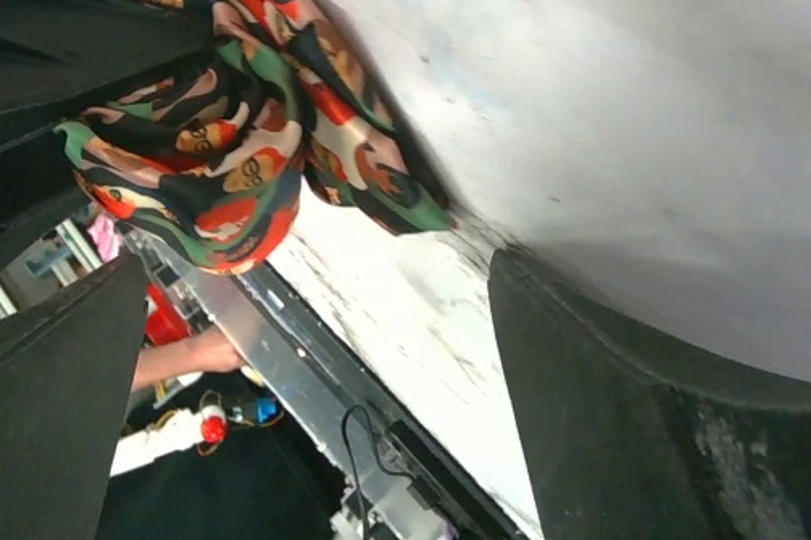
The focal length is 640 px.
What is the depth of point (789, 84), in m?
0.072
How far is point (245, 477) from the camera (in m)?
0.979
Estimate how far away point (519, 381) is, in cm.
12.6
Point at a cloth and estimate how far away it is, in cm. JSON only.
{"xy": [199, 158], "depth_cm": 14.3}
